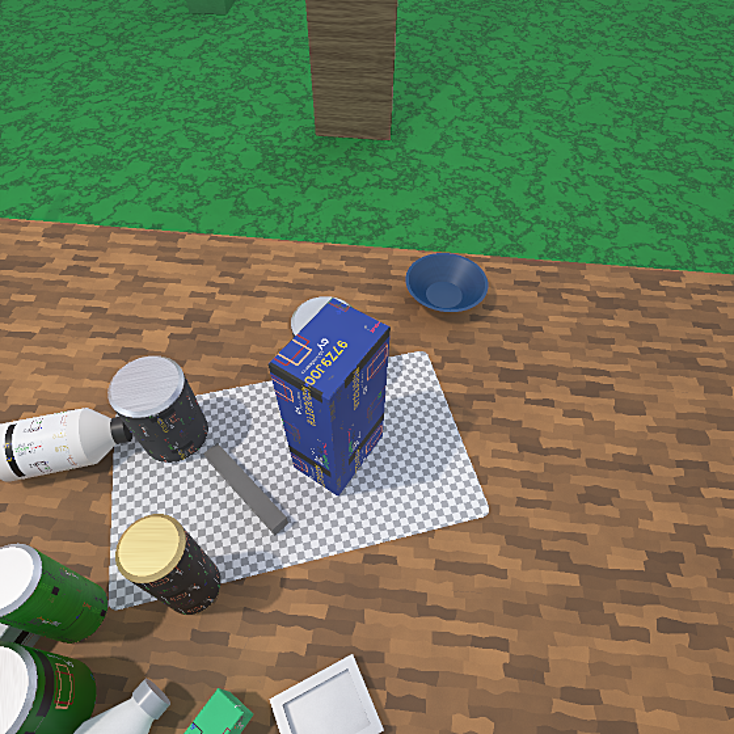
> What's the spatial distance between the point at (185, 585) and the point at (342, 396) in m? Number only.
0.203
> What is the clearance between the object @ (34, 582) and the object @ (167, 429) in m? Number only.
0.133
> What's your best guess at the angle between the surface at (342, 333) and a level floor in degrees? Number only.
0
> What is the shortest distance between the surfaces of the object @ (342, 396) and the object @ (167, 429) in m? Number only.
0.109
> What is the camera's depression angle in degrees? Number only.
54
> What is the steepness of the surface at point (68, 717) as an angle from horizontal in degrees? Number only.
90
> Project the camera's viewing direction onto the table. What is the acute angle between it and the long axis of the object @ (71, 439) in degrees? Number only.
75
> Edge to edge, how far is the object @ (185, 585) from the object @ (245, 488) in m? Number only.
0.060
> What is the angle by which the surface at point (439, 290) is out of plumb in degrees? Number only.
90
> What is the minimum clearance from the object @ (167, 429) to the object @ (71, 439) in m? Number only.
0.007
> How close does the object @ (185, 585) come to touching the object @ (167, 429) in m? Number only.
0.111
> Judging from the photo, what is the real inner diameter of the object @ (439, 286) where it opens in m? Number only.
0.105
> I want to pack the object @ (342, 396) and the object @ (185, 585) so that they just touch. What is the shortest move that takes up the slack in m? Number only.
0.127
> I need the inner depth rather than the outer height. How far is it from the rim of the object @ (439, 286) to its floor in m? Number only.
0.027
